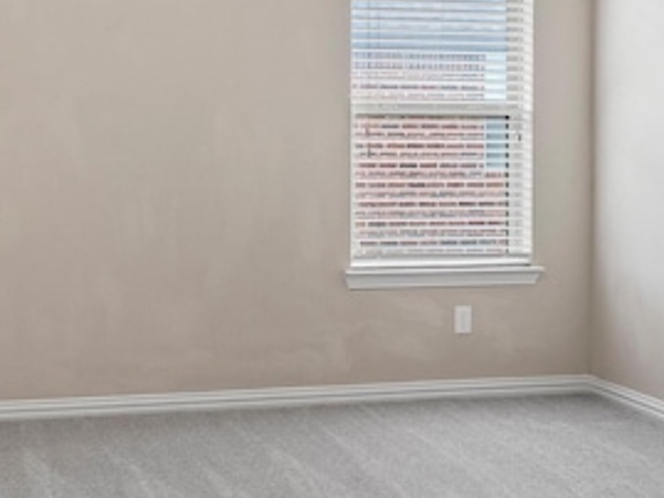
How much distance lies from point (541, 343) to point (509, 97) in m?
1.15

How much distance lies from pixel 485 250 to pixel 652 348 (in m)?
0.83

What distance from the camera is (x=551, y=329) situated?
5.05 metres

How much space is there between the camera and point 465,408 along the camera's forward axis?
4.70 m

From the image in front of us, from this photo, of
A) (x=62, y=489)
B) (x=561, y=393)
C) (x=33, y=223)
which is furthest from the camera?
(x=561, y=393)

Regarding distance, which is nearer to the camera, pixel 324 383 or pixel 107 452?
pixel 107 452

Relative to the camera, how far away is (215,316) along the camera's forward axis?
4.54m

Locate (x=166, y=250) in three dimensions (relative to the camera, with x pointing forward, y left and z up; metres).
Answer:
(4.45, 0.71, -0.01)

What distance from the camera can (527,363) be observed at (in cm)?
503

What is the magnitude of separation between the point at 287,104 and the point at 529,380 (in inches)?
67.1

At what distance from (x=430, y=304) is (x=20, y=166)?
193 cm

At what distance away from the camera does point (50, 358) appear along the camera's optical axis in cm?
433

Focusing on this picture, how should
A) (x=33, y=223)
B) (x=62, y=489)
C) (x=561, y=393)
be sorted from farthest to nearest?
(x=561, y=393) > (x=33, y=223) > (x=62, y=489)

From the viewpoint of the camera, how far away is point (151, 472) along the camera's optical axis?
3.62 meters

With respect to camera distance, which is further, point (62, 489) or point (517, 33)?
point (517, 33)

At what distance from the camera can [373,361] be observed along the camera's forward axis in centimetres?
479

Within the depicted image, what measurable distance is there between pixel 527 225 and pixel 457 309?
0.51 meters

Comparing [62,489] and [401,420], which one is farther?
[401,420]

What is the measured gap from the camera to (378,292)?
477cm

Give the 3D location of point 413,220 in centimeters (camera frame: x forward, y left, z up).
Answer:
(486, -36, 13)

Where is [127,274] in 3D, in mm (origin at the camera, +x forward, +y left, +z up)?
(4402, 870, -111)

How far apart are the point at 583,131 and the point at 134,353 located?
2304 mm

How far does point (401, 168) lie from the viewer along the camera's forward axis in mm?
4815
